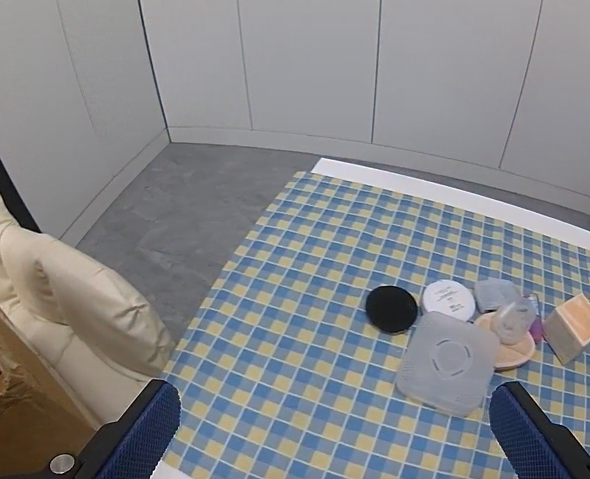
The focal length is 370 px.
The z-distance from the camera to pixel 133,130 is 134.9 cm.
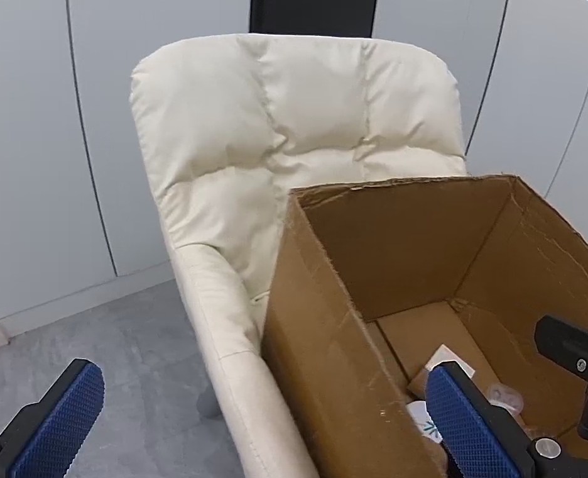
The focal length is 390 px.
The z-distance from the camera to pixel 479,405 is 8.2 cm.
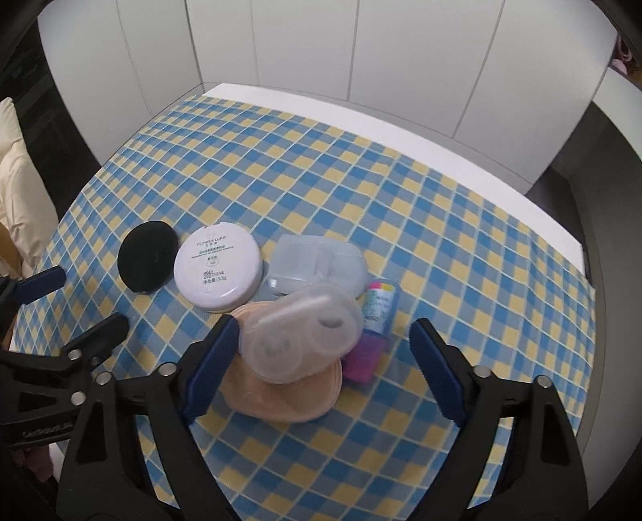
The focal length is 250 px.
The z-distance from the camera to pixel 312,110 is 23.7 cm.
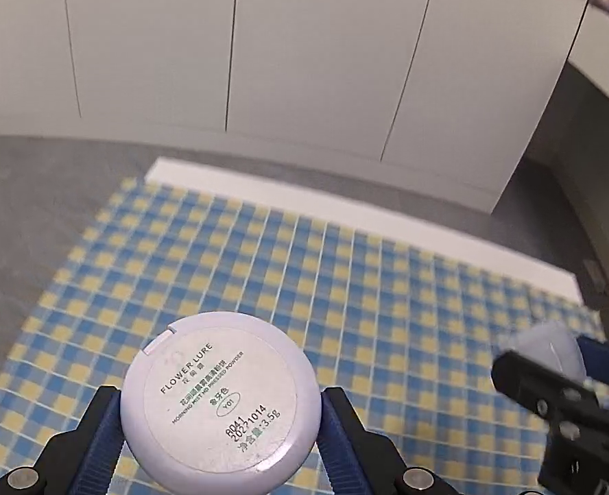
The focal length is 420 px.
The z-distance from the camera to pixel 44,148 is 114.9 cm.
